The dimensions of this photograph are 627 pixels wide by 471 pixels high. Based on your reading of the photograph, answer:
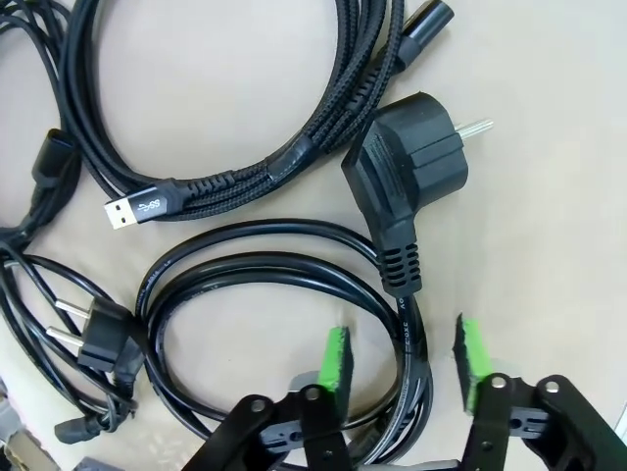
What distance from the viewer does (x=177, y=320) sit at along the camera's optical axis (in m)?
0.18

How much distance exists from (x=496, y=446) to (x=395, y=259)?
7.2cm

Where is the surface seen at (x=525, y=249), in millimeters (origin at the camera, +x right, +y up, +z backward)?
(96, -4, -141)

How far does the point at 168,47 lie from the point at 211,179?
0.07m

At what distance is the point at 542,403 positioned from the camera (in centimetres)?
7.9

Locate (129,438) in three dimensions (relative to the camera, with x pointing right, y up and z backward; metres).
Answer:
(-0.153, -0.164, -0.236)

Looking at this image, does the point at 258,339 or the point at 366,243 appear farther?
the point at 258,339

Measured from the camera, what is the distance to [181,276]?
17.0 cm

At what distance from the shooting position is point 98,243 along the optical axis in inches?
7.05

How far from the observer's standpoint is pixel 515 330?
152 mm

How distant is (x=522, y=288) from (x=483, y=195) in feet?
0.16

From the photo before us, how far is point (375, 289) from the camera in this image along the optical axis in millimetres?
154

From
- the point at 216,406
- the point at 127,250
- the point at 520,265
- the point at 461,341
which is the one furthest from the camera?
the point at 216,406

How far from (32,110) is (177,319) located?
0.16 metres

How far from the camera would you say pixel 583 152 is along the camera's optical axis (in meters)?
0.12

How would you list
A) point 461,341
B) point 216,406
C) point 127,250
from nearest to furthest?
point 461,341
point 127,250
point 216,406

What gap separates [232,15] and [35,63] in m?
0.14

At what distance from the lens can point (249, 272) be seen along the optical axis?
16.0cm

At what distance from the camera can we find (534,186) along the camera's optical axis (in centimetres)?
13.2

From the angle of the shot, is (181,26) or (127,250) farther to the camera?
(127,250)

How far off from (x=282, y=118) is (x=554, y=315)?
160 millimetres

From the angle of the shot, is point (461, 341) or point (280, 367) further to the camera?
point (280, 367)

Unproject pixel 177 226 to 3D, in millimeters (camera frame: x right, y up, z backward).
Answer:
(-67, 7, -166)
